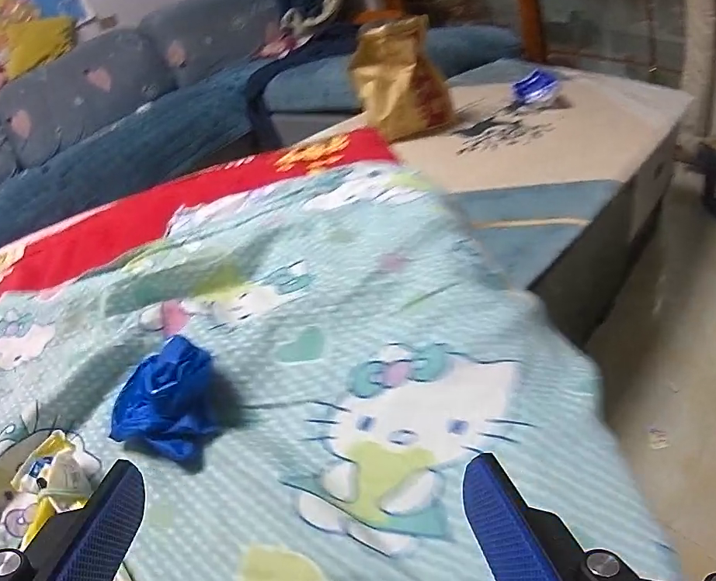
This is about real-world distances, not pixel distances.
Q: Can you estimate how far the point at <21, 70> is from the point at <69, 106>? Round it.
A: about 44cm
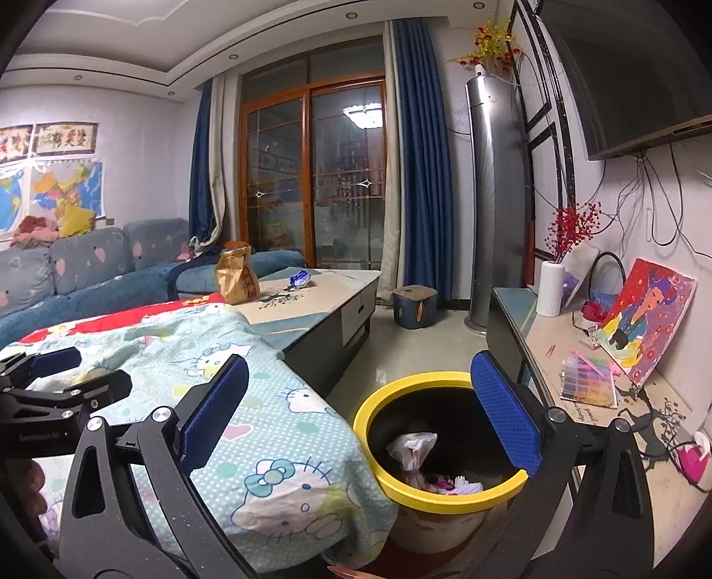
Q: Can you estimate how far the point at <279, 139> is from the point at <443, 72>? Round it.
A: about 174cm
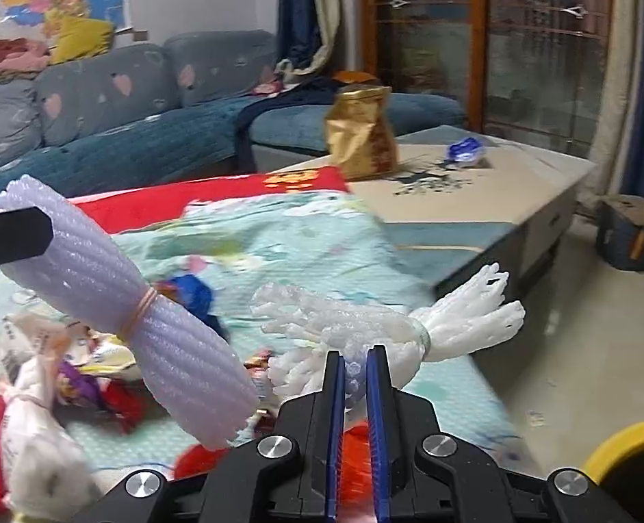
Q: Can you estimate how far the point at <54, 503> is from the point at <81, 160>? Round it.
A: about 197cm
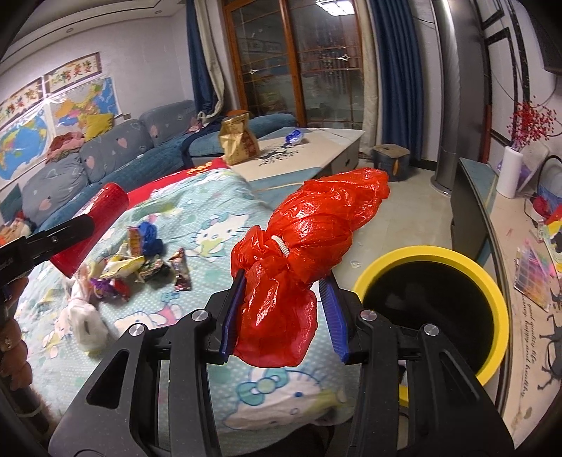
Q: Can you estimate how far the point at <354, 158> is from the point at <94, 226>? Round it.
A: about 147cm
